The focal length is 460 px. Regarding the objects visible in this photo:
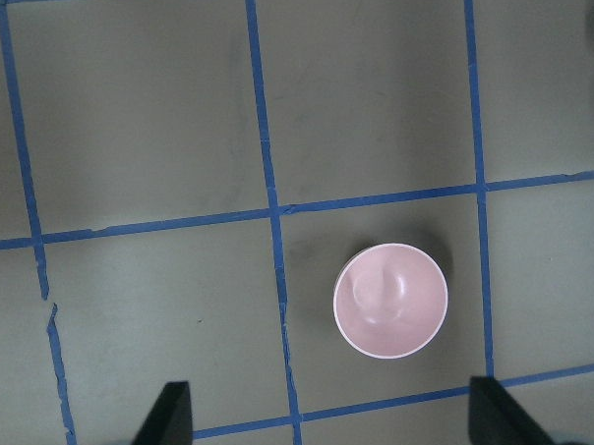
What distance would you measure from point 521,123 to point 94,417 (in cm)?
57.0

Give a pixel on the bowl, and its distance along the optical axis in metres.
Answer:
(389, 300), 0.513 metres

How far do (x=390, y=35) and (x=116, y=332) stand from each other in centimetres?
42.9

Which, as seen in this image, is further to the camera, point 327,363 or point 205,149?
point 327,363

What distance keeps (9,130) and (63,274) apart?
0.502 feet

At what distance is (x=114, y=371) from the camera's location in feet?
1.582

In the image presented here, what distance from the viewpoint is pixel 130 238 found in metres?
0.472

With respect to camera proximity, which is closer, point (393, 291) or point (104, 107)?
point (104, 107)

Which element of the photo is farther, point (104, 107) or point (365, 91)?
point (365, 91)

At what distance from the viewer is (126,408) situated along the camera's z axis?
487mm

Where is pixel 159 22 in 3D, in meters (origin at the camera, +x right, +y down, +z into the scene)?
(-0.138, -0.201, 0.457)

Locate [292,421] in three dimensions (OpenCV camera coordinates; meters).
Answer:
(-0.005, 0.226, 0.514)

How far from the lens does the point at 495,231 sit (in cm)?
52.5

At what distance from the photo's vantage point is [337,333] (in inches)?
20.17

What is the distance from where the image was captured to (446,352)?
0.532 meters

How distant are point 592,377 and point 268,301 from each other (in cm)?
41.1

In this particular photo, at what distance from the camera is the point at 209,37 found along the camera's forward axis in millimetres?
465

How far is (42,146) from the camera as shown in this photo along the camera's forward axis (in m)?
0.454
